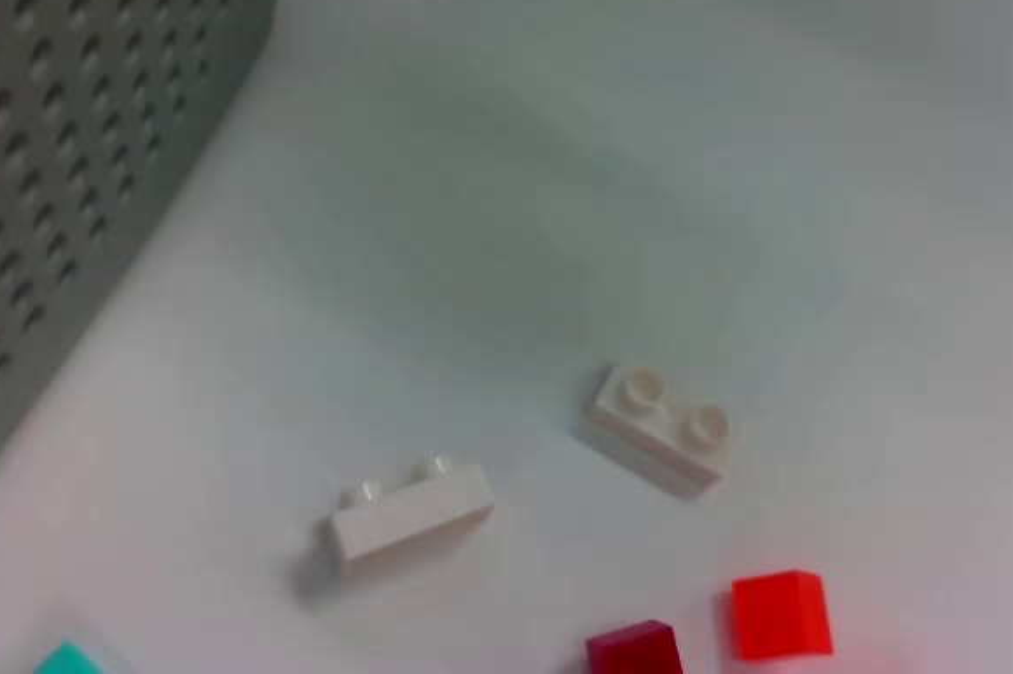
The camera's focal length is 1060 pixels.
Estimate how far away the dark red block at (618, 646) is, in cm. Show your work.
True size ≈ 1.7 cm
Edges: (585, 646), (676, 646)
Size in pixels = 676 - 585 = 91 px
Distance from the camera = focal length * true size / size in pixels = 1060 * 1.7 / 91 = 19.8 cm
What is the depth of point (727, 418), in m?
0.230
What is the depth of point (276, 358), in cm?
23.1
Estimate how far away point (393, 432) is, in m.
0.228
